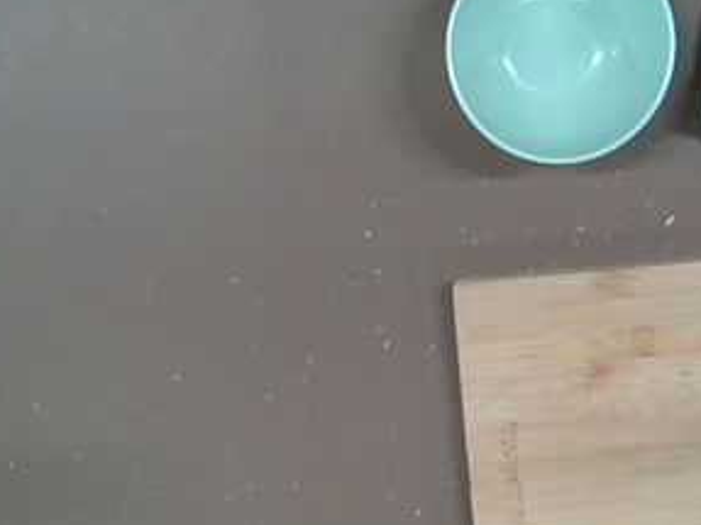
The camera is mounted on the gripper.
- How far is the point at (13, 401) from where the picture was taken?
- It's about 0.610 metres away.
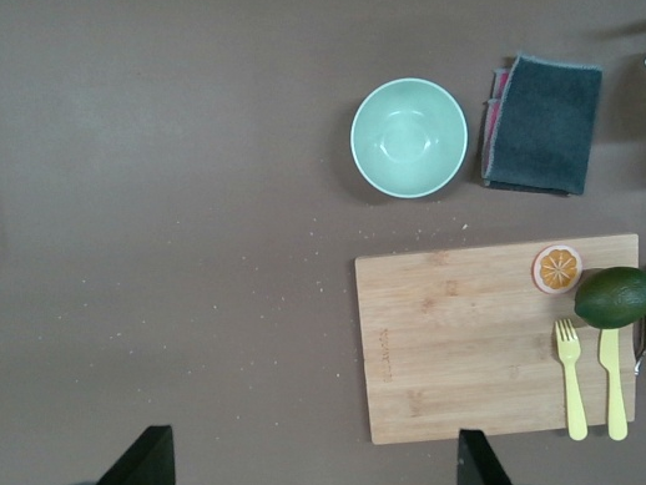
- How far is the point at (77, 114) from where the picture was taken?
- It's about 0.573 metres away.
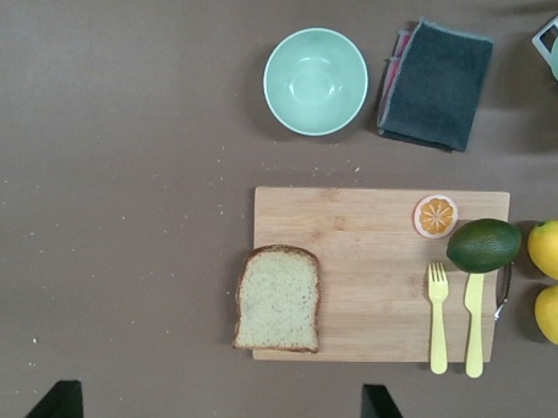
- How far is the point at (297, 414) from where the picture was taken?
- It's about 0.671 metres away.
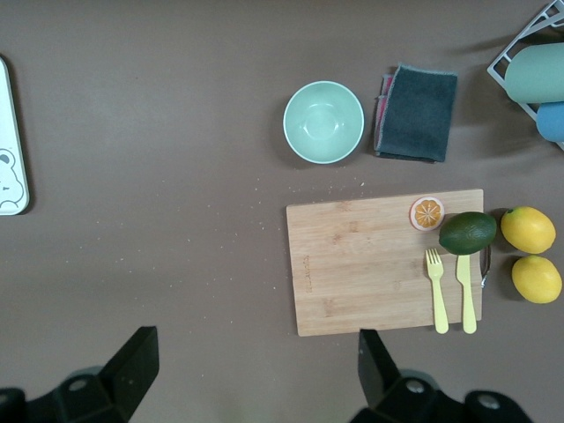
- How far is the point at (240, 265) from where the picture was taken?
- It's about 0.603 metres away.
